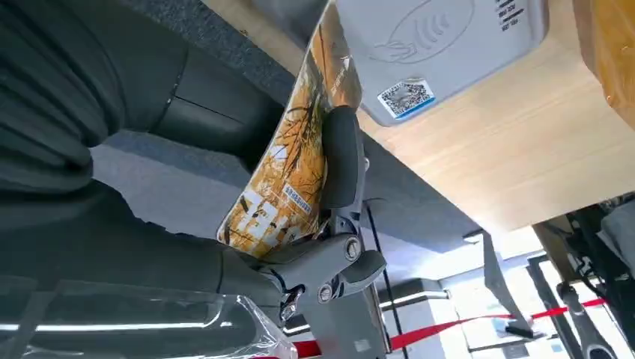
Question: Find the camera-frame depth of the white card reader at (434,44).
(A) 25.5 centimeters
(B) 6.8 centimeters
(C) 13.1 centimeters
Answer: (C)

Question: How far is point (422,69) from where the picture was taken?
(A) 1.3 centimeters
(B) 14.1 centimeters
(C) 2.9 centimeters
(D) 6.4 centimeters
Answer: (B)

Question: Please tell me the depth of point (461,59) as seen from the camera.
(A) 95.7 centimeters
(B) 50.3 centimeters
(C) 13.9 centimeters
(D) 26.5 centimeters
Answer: (C)

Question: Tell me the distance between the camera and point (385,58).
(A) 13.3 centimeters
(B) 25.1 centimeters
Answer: (A)

